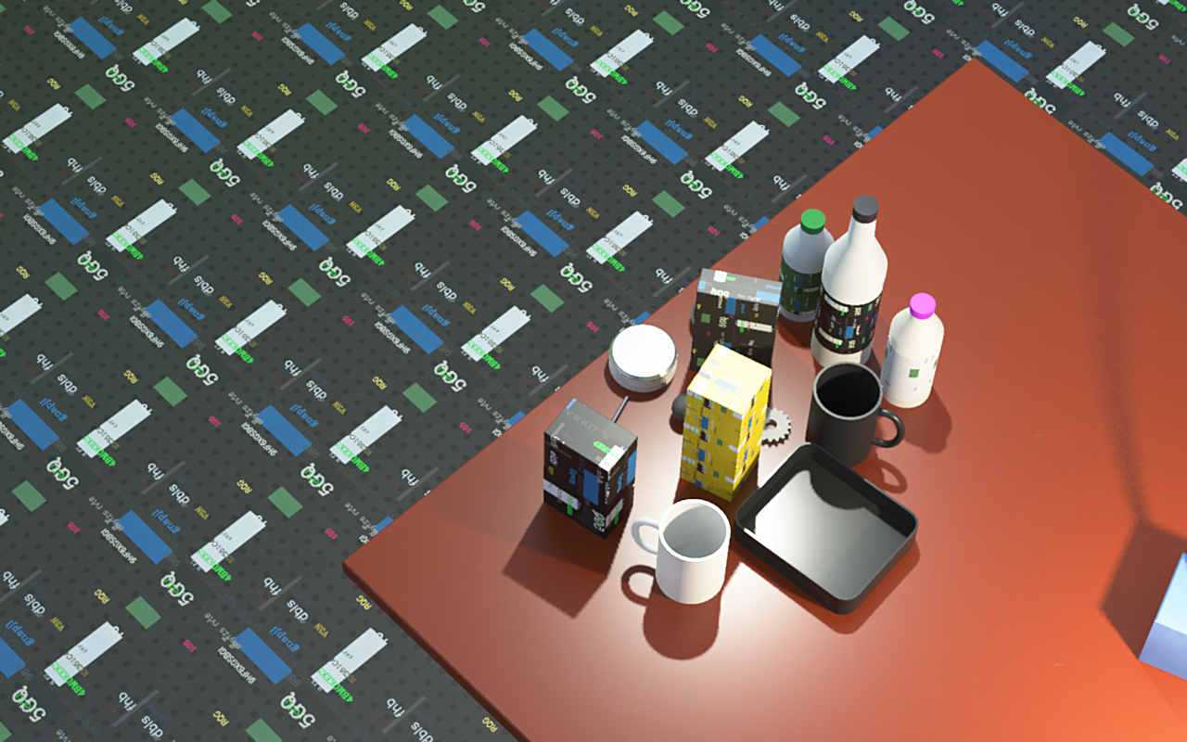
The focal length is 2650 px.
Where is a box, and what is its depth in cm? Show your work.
Location: (734, 316)
Edges: (694, 319), (775, 330)
Apparent span = sqrt((775 - 694)^2 + (330 - 319)^2) = 82 px
Physical span: about 10.1 cm
Depth = focal length * physical span / apparent span = 2650 * 10.1 / 82 = 326.4 cm
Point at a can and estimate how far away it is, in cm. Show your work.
Location: (643, 358)
Edges: (609, 358), (676, 358)
Apparent span = 676 - 609 = 67 px
Physical span: about 8.3 cm
Depth = focal length * physical span / apparent span = 2650 * 8.3 / 67 = 328.3 cm
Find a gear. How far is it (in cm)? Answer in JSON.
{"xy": [780, 428], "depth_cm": 328.5}
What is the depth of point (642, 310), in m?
4.28
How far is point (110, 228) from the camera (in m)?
4.35
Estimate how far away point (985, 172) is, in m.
3.52
